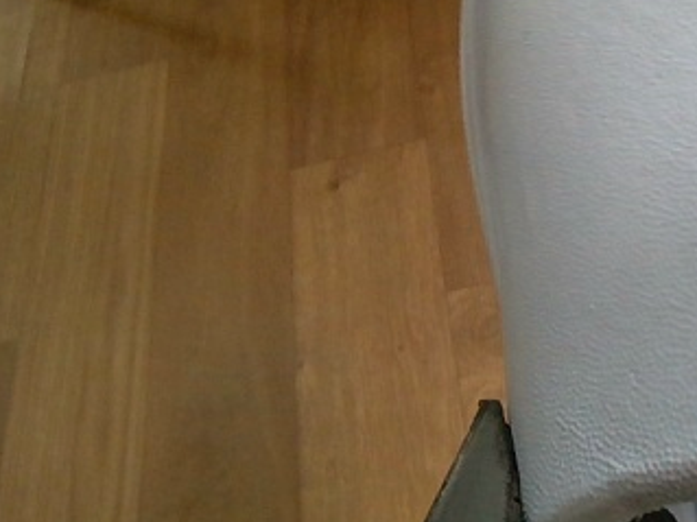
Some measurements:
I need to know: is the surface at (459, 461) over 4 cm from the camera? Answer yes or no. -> Yes
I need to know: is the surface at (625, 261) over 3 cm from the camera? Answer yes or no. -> Yes
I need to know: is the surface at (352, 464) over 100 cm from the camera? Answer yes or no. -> No
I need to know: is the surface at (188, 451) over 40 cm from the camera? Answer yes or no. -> Yes
